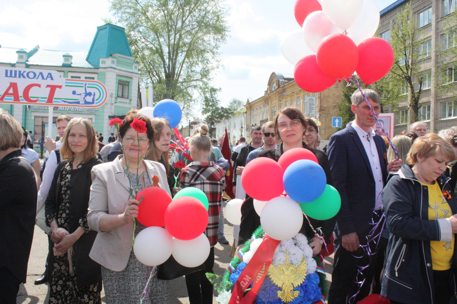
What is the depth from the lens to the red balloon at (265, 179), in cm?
187.0
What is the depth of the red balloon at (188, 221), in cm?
187.7
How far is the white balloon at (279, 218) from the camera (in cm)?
179.1
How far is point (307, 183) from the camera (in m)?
1.741
